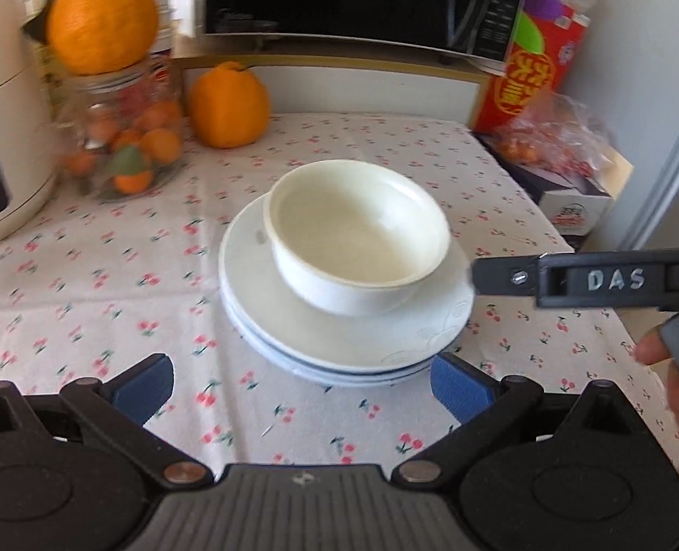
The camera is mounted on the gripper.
Find the distance between the surface at x=386, y=382 and the camera.
Answer: 0.234 m
depth from camera for the surface at x=418, y=336
Answer: 0.257 m
The surface at x=416, y=318 — depth?
Answer: 0.269 m
How far is it from the surface at x=416, y=318 over to the surface at x=386, y=382?
Answer: 0.055 m
So how much further back is the surface at x=349, y=267 than the surface at x=588, y=397, then?
Answer: 0.183 m
I want to know how far the surface at x=425, y=70 is from the camera.
Answer: 0.551 m
